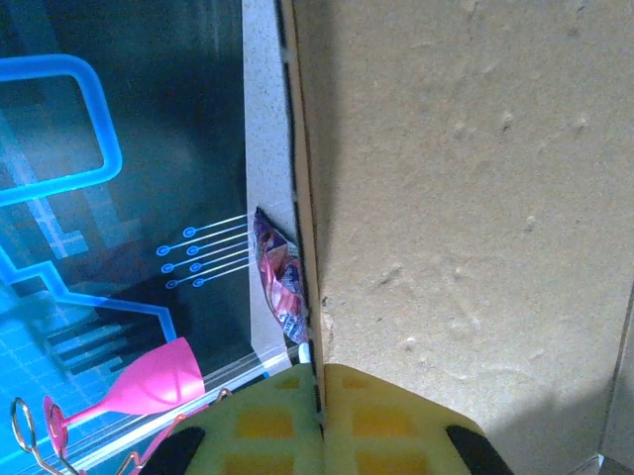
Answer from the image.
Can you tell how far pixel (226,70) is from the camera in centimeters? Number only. 40.7
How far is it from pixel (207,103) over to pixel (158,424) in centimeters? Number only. 62.2
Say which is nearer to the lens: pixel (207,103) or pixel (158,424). pixel (207,103)
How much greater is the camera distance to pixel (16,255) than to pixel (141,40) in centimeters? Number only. 6.8
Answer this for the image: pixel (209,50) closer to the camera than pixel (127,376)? Yes.
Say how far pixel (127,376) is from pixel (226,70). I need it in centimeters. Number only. 38.4
